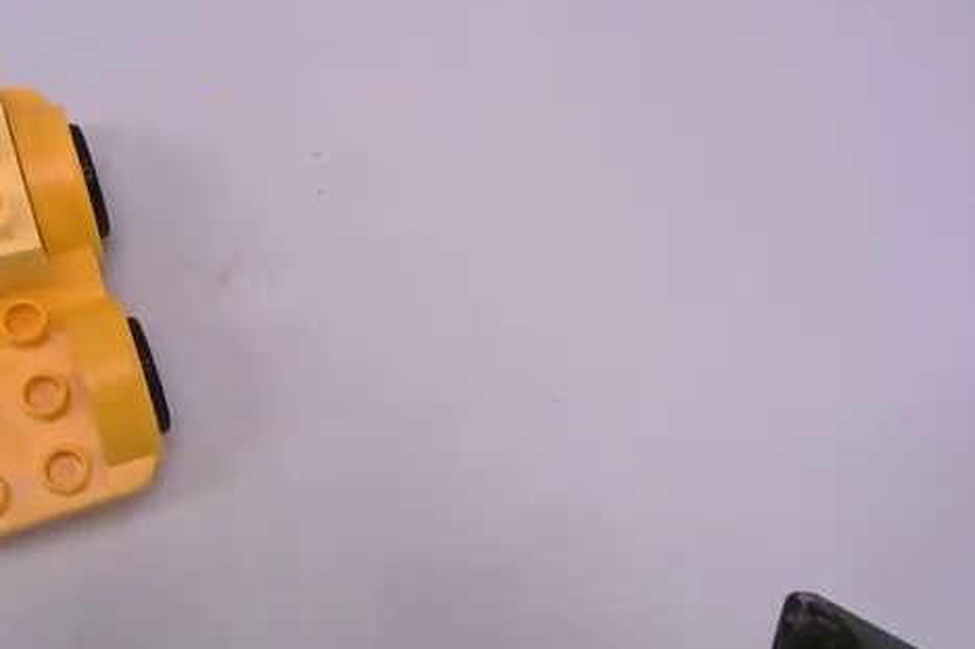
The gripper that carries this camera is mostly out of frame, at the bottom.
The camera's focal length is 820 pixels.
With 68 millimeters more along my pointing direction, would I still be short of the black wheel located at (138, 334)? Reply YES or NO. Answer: YES.
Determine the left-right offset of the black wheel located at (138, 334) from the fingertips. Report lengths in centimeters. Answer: Left 5.0 centimeters.
